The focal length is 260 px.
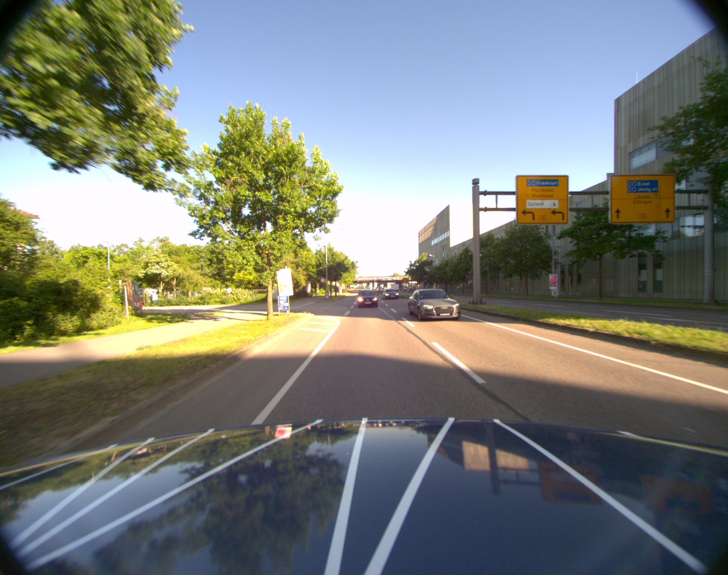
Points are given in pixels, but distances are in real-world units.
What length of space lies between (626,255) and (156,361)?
113ft

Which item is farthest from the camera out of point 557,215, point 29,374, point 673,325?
point 557,215

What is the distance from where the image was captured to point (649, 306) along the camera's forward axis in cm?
1791

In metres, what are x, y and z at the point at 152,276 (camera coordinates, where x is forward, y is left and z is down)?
(33.42, 27.90, -1.79)

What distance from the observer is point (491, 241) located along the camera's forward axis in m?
42.3

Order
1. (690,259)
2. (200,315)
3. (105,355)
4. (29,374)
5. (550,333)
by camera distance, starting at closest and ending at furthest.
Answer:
(29,374)
(105,355)
(550,333)
(200,315)
(690,259)

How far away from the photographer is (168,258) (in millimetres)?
32825

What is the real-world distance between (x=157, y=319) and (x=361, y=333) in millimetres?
14139

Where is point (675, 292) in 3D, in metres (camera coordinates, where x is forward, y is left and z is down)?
(23.07, -27.96, 0.16)

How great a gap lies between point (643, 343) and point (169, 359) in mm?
11129

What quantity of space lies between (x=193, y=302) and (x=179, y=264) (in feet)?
27.4

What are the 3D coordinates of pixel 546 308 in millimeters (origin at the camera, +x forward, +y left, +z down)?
(17329, -12277, 1237)

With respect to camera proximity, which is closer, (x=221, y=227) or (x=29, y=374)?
(x=29, y=374)

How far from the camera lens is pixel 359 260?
69259 millimetres

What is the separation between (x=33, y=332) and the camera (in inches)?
388

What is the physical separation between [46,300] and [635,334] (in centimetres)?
1920

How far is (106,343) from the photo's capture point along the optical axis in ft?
27.3

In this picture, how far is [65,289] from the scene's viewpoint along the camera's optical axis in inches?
398

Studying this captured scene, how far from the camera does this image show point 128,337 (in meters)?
9.56

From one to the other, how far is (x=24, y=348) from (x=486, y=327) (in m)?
15.1

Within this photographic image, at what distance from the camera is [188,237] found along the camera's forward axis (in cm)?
1050

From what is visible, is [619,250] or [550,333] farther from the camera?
[619,250]

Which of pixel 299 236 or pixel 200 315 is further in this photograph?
pixel 200 315
